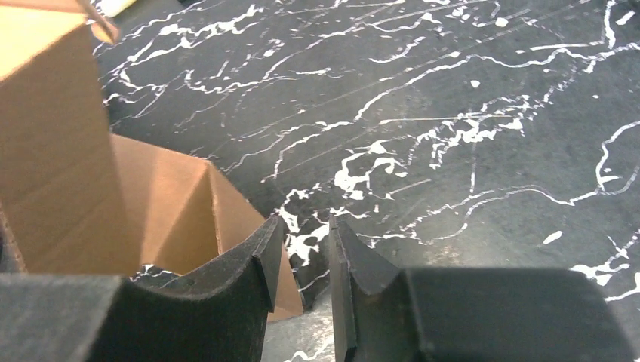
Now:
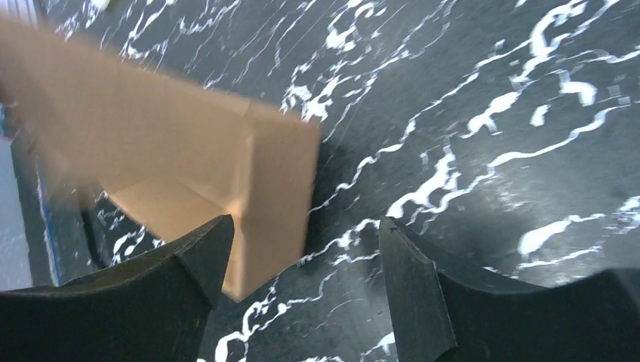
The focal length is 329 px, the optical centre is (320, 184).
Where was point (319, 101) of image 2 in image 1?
[306, 241]
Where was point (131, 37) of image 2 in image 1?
[130, 61]
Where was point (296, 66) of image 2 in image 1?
[294, 189]
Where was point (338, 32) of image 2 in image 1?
[349, 174]
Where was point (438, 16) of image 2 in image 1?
[459, 211]
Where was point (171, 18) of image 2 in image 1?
[179, 64]
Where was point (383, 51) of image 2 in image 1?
[390, 220]
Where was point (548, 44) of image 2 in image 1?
hidden
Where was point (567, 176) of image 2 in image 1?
out of view
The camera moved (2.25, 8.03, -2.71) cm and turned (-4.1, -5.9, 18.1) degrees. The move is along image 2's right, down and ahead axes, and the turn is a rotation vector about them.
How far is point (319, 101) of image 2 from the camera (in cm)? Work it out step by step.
Match in image 1: (306, 241)
Lens distortion: small
Corrected for the turn = (306, 241) rotated by (4.1, 5.9, -18.1) degrees = (354, 214)
Disparity in y = 214 - 101 = 113 px
Pixels from centre = 214 - 184 = 30 px
Depth = (focal length * move down - pixels from centre * move ahead) / disparity = (329 * 8.03 - 30 * (-2.71)) / 113 = (2641.87 - (-81.3)) / 113 = 2723.17 / 113 = 24.1 cm
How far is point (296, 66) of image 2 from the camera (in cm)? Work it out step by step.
Match in image 1: (294, 189)
Lens distortion: small
Corrected for the turn = (294, 189) rotated by (4.1, 5.9, -18.1) degrees = (327, 168)
Disparity in y = 168 - 66 = 102 px
Pixels from centre = 168 - 184 = -16 px
Depth = (focal length * move down - pixels from centre * move ahead) / disparity = (329 * 8.03 - (-16) * (-2.71)) / 102 = (2641.87 - 43.36) / 102 = 2598.51 / 102 = 25.5 cm
